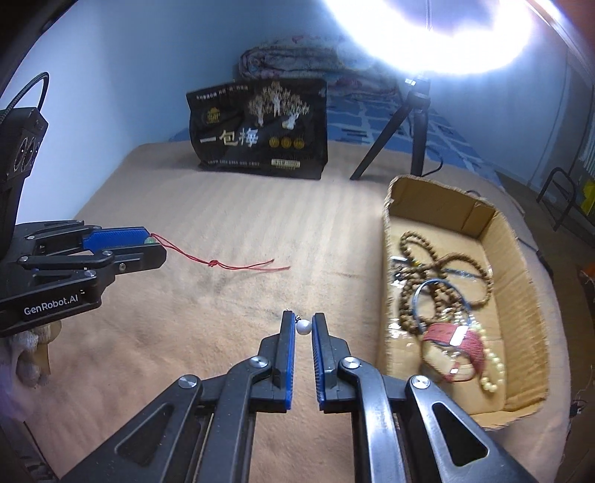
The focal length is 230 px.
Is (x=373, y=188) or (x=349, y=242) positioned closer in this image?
(x=349, y=242)

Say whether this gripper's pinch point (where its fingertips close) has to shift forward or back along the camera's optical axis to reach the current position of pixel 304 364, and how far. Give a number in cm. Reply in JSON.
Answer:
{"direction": "forward", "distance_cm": 5.0}

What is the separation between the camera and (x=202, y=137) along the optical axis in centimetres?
33.8

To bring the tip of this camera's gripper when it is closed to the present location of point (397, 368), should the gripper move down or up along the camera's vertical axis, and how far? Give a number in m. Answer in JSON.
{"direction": "down", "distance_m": 0.058}

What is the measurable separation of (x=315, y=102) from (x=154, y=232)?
29.9cm

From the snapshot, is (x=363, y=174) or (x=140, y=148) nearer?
(x=363, y=174)

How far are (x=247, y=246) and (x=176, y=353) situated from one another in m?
0.143

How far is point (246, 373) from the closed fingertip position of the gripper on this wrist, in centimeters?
6.2

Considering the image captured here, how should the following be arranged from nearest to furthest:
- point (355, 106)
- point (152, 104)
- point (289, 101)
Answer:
point (289, 101)
point (152, 104)
point (355, 106)

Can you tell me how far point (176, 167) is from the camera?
1.311ft

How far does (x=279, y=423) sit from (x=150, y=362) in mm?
136

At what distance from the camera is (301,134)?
309 millimetres

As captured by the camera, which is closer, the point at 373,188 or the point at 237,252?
the point at 237,252

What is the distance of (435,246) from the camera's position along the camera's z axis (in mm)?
252

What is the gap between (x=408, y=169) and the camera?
1.267ft

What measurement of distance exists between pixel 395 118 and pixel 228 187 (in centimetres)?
27.6

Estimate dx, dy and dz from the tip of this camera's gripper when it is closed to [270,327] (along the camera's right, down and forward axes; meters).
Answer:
(-0.027, 0.027, 0.072)

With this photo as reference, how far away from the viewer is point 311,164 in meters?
0.334

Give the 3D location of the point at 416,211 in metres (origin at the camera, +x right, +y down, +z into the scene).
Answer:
(0.155, -0.063, 0.272)

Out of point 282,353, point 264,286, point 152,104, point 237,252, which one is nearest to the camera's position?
point 282,353

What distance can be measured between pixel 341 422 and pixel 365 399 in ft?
0.413

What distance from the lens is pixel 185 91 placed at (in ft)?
1.864

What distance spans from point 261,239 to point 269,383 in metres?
0.214

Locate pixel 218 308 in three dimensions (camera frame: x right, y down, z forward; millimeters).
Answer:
(-80, 50, 212)

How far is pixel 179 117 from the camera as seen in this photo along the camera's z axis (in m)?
0.599

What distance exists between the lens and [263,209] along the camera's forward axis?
30.5 centimetres

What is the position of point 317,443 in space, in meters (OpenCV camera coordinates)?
(0.014, 0.145, 0.136)
